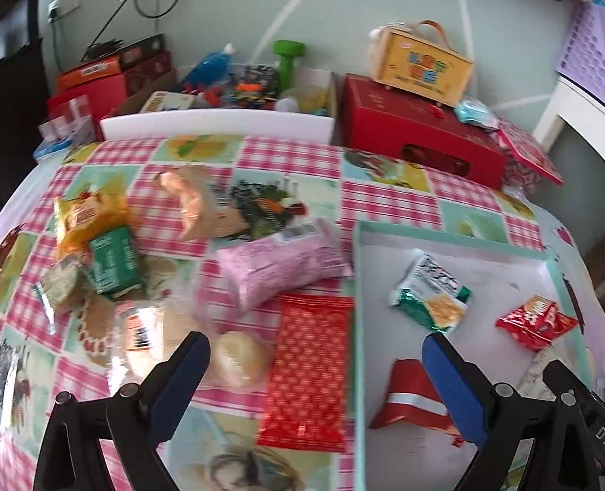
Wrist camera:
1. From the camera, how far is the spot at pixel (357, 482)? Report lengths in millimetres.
About 114 millimetres.
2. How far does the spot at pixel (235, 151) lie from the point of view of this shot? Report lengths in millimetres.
About 312 millimetres.
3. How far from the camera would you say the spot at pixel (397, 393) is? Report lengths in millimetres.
About 156 millimetres.
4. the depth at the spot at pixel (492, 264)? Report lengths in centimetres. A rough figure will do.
About 26 centimetres.
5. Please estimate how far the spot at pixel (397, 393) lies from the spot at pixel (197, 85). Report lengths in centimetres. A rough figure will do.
About 64 centimetres.
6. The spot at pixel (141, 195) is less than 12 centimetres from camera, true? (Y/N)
N.
